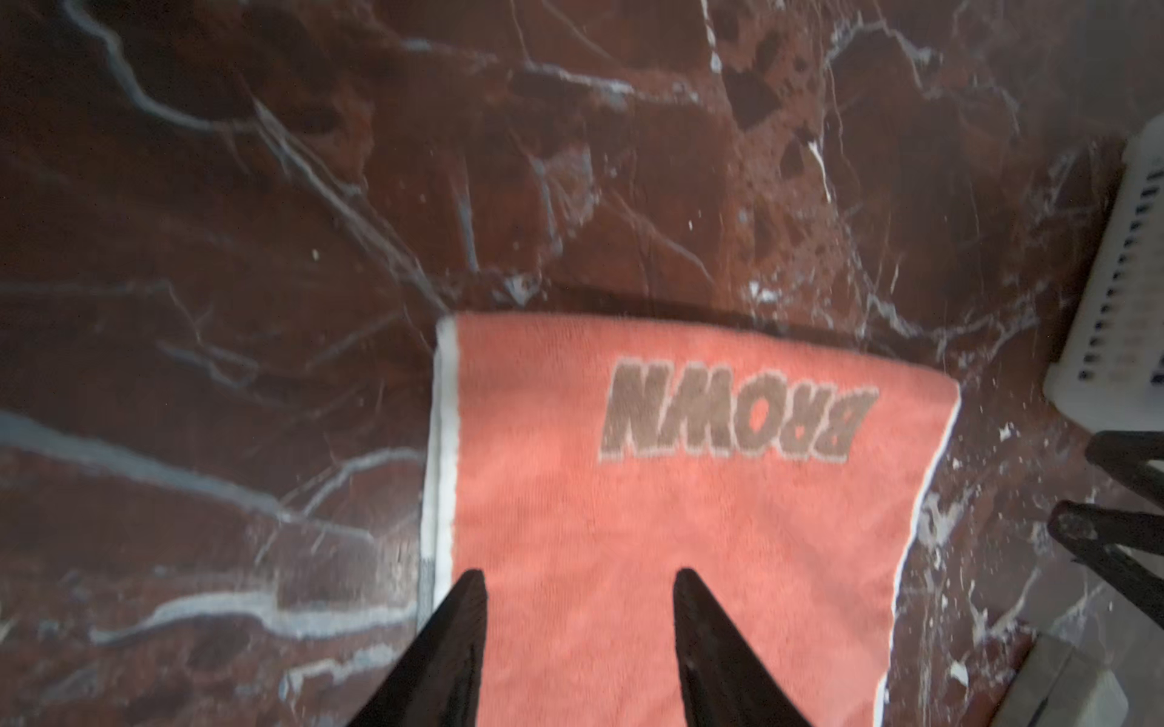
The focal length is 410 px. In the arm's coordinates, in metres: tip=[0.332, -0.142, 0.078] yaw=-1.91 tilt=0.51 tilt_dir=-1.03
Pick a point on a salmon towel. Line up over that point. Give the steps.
Salmon towel: at (636, 450)
Where the gripper would land: (519, 494)
Error right in the picture ≈ 0.048 m
Error up in the picture ≈ 0.011 m
Picture right, in the arm's axes = (cos(yaw), sin(yaw)) = (cos(-1.91), sin(-1.91)) = (-0.333, -0.943)
Picture up, in the arm's axes = (-sin(yaw), cos(yaw)) = (0.943, -0.333)
Move = error right × picture right + error up × picture up = 0.048 × (-0.333, -0.943) + 0.011 × (0.943, -0.333) = (-0.006, -0.049) m
Goal = tip + move = (0.332, -0.142) + (-0.006, -0.049) = (0.326, -0.191) m
Distance to move = √((-0.006)² + (-0.049)²) = 0.049 m
Lined up before moving (within 0.02 m)? 0.049 ≥ 0.02, so no
